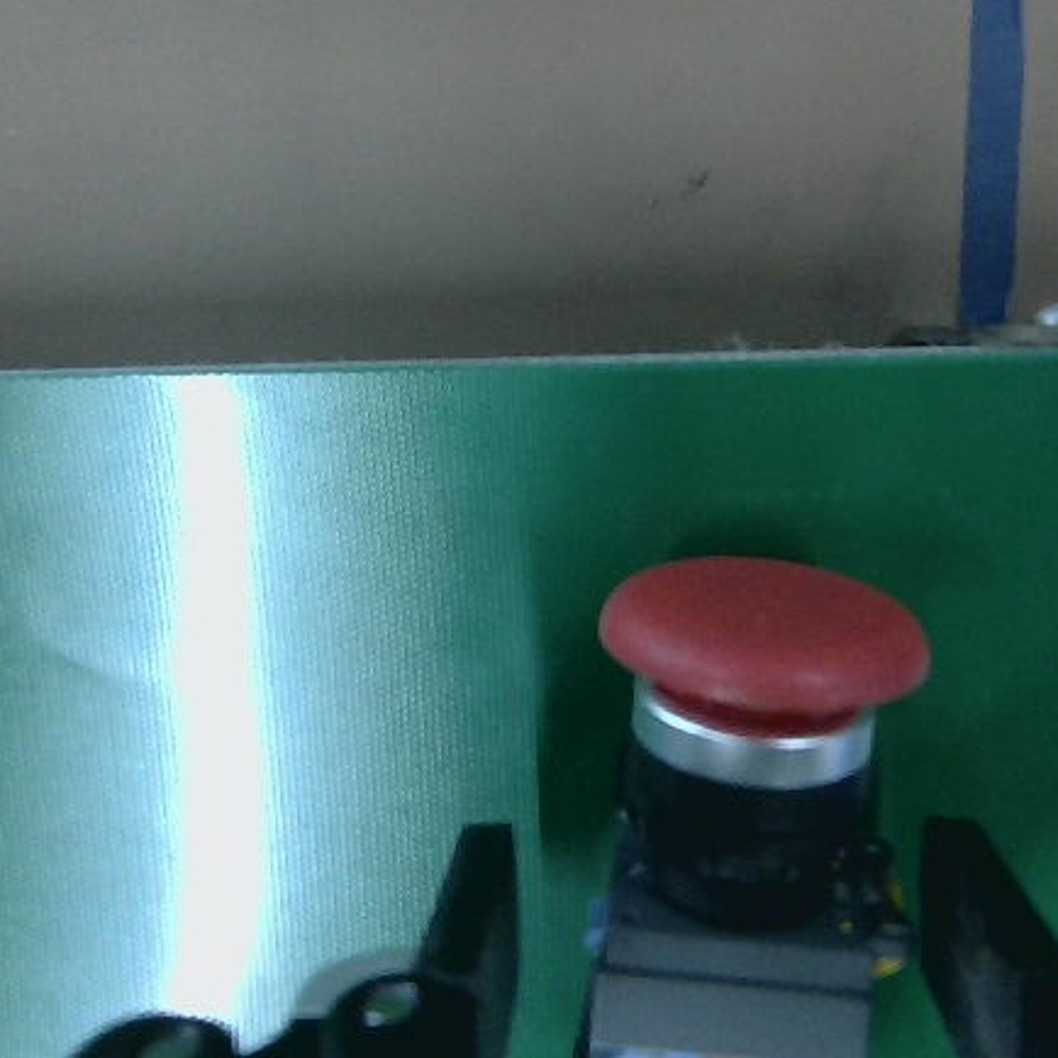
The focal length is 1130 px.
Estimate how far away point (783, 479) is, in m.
0.154
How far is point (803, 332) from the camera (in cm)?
21.9
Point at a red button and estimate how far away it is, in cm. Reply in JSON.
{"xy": [756, 644], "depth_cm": 13.6}
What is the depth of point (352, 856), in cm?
16.6
